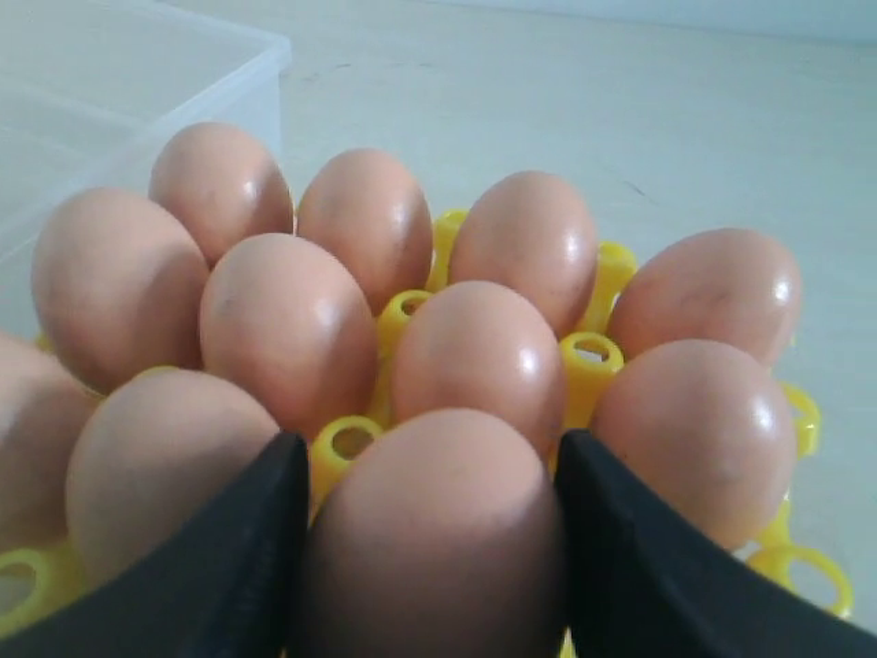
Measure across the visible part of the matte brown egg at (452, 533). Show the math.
True size: about 3.5 cm
Edge pixels: (313, 533), (561, 533)
Size in the image = 561 - 313 = 248 px
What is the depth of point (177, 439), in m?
0.117
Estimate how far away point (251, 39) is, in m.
0.285
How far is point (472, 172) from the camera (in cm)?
33.3
